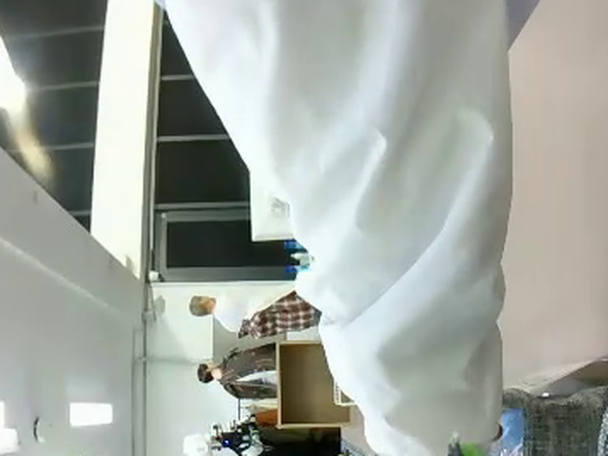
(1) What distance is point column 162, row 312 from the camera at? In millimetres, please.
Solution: 5589mm
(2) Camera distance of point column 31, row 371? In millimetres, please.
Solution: 3414mm
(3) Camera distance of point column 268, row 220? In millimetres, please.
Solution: 5278mm
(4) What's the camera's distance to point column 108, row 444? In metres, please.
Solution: 4.477m
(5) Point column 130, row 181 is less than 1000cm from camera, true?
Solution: yep
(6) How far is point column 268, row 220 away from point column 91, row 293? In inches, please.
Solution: 64.0in
